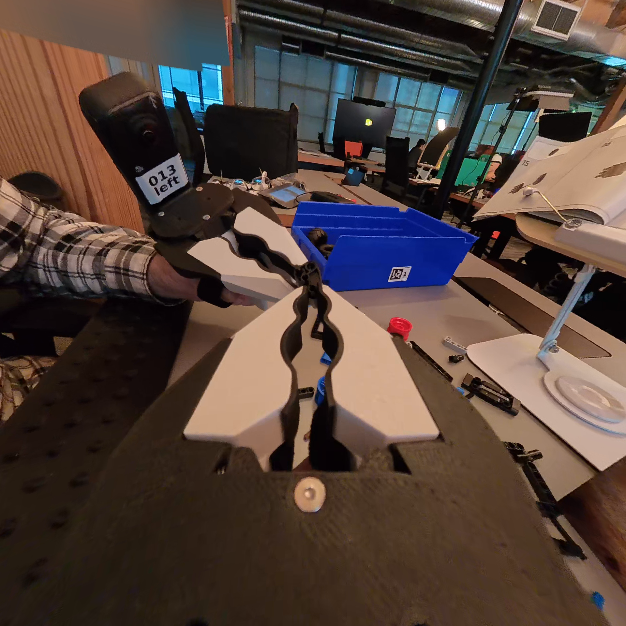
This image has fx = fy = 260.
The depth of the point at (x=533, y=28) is 3731 mm.
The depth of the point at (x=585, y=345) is 413 mm.
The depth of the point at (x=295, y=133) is 1011 mm.
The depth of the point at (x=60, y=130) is 456 mm.
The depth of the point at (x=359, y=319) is 105 mm.
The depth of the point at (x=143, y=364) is 251 mm.
